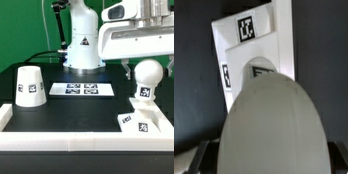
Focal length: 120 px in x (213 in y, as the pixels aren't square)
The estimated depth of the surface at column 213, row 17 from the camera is 18.1 cm.
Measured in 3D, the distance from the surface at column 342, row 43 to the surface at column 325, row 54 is 3.1 cm.
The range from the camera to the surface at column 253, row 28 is 17.7 cm.
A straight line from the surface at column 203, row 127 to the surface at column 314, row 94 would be 20.0 cm long.
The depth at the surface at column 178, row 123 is 20.5 cm.
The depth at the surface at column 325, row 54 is 21.5 cm.
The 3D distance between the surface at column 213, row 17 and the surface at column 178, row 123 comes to 11.7 cm.
